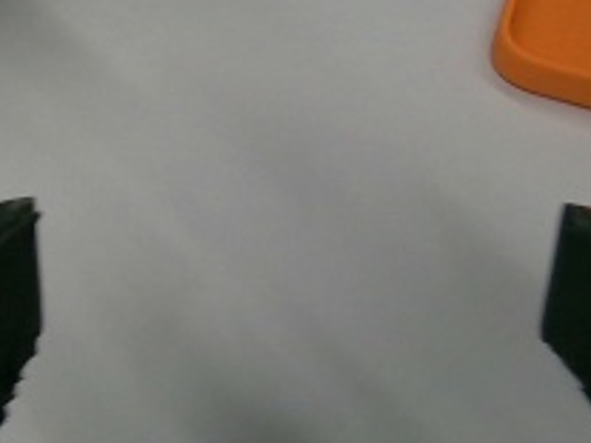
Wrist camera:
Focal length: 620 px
Need depth of point (489, 178) from the camera.
1: 13.0 inches
2: 3.4 inches
3: 6.6 inches
Answer: 3
From this vantage point, how far off is point (312, 198)?
1: 6.5 inches
2: 12.8 inches
Answer: 1
Which of point (289, 141) or point (255, 410) is the shorter distance from the camera?
1: point (289, 141)
2: point (255, 410)
Answer: 2
Based on this photo, what's the distance between point (312, 198) and point (101, 61)?
1: 2.1 inches
2: 5.0 inches
3: 3.2 inches
Answer: 3
Give me the depth of point (101, 61).
1: 7.4 inches
2: 12.1 inches
3: 32.6 inches
4: 19.8 inches
Answer: 1
